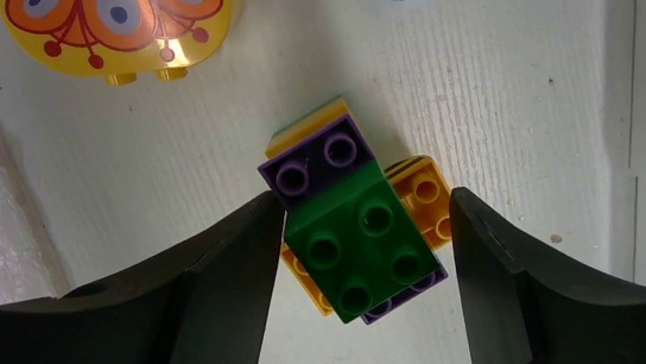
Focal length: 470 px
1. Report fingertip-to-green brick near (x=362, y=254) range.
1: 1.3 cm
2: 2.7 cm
2
